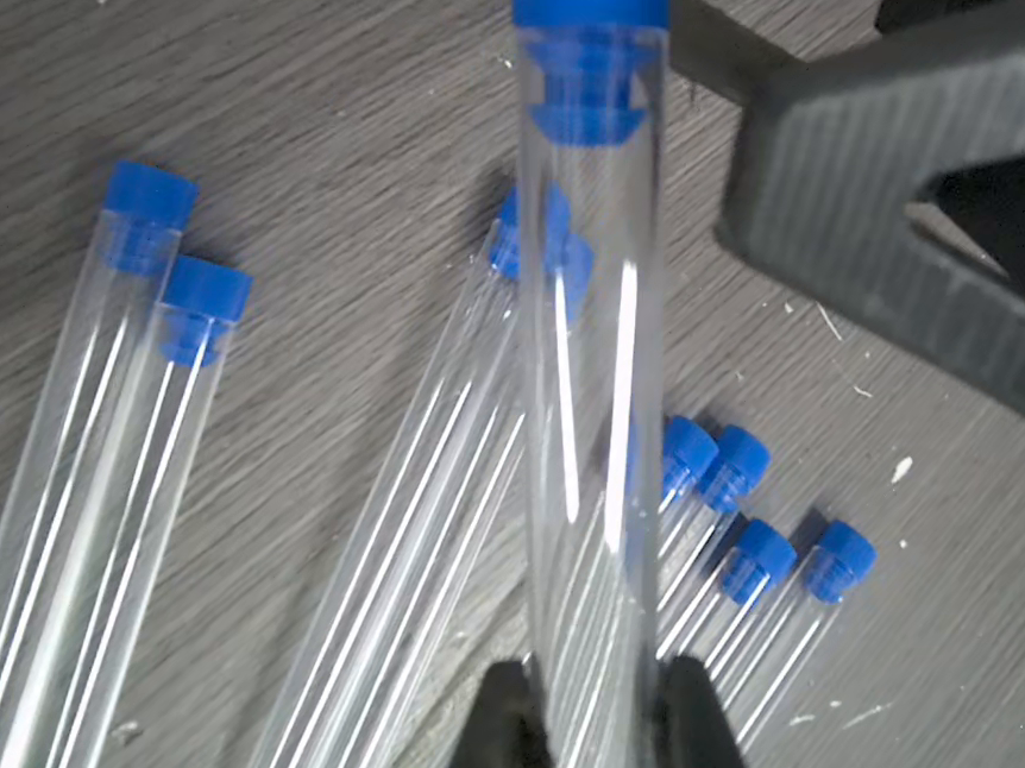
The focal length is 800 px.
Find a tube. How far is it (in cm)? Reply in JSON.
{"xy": [16, 744], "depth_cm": 15.8}
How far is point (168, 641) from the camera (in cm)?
17.0
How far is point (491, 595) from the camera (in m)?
0.20
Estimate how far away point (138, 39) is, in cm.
17.3
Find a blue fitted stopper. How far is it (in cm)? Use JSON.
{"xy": [206, 294], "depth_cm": 16.8}
